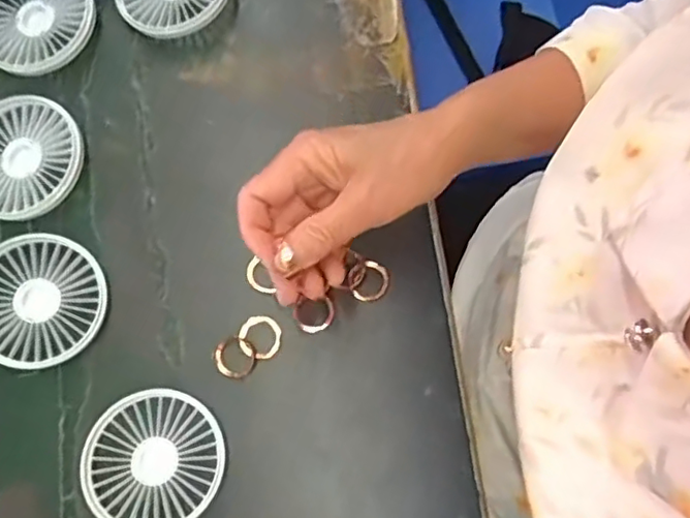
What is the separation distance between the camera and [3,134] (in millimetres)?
459

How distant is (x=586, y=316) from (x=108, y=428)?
30.3 cm

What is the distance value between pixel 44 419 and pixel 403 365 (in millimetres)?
239

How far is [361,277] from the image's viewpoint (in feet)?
1.43

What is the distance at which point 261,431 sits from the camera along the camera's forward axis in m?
0.41

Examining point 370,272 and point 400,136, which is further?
point 370,272

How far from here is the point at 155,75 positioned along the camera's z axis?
0.48 metres

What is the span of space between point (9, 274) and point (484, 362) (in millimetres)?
334

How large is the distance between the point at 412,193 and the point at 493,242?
20.2 centimetres

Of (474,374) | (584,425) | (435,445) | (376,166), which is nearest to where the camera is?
(584,425)

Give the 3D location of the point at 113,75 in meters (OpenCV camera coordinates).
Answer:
(-0.171, -0.135, 0.477)

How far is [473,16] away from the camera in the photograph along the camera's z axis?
1054 mm

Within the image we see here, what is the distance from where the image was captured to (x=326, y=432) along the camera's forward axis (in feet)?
1.36

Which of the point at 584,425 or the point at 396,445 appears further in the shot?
the point at 396,445

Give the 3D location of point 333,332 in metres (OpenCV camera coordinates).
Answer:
(-0.008, 0.050, 0.428)

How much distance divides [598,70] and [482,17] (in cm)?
74.2

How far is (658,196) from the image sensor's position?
0.27 m

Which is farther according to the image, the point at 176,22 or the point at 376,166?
the point at 176,22

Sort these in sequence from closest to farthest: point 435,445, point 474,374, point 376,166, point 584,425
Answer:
point 584,425, point 376,166, point 435,445, point 474,374

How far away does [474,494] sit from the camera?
1.330 ft

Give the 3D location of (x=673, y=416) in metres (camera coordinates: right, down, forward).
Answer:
(0.128, 0.061, 0.238)

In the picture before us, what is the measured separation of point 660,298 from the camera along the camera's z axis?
247mm

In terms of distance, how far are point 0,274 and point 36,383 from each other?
7.7 centimetres
